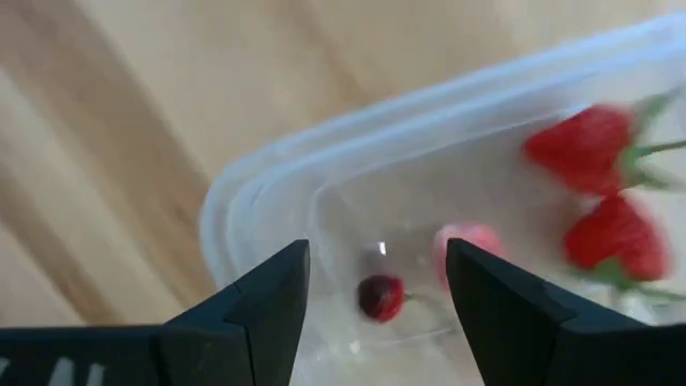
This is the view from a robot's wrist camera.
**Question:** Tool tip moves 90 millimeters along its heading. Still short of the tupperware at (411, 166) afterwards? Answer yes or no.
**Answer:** No

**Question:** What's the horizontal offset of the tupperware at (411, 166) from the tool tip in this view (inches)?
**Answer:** Something like 0.6 inches right.

